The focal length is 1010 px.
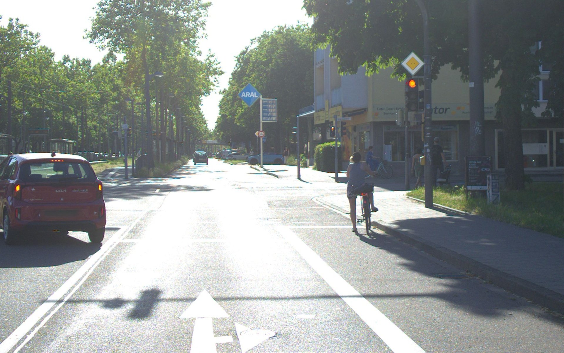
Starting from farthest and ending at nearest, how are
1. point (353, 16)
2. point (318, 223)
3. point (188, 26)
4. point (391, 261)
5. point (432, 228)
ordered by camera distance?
point (188, 26) → point (353, 16) → point (318, 223) → point (432, 228) → point (391, 261)

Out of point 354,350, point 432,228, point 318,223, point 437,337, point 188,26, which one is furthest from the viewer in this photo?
point 188,26

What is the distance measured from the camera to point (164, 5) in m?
63.1

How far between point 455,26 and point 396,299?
874 inches

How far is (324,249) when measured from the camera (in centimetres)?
1593

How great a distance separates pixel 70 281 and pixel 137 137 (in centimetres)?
4508

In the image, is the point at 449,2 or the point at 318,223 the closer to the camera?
the point at 318,223

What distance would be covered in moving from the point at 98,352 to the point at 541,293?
16.4 ft

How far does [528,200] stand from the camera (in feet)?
79.1

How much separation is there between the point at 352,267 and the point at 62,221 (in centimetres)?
514

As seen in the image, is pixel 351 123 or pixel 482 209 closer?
pixel 482 209

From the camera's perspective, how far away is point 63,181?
1618 centimetres

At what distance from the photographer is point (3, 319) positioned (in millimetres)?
9224

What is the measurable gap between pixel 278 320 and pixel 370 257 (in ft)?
18.9

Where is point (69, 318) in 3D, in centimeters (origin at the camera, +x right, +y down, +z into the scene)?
(-195, 134, 932)

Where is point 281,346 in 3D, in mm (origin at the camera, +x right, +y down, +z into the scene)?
(11, 1389, 8125)

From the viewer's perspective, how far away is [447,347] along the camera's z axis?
8157mm

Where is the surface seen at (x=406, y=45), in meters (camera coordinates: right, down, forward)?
(3.33, -3.33, 26.54)

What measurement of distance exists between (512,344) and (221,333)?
8.02 ft

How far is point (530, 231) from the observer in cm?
1681

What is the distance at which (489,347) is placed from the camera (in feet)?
26.8

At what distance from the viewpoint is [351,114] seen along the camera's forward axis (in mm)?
53118

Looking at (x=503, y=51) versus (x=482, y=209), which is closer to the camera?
(x=482, y=209)
